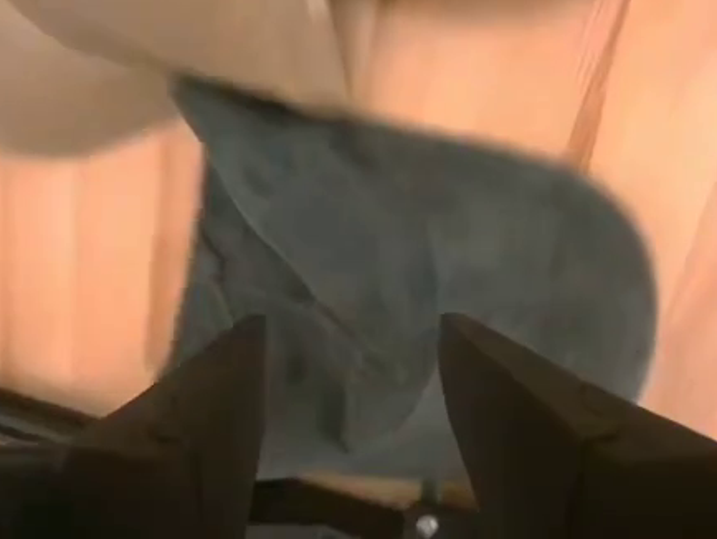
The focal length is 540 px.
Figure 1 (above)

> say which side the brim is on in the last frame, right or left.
Left.
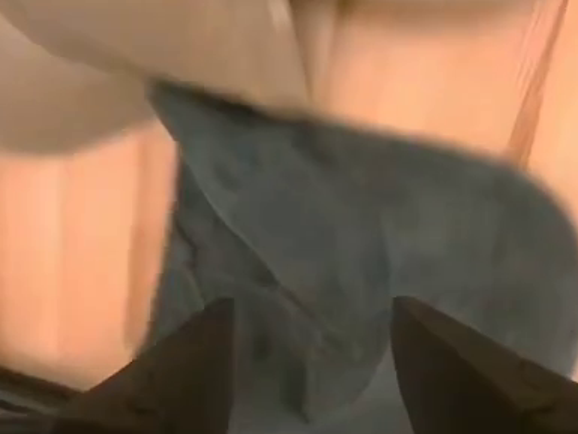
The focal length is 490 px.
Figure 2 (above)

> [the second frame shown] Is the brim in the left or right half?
Left.
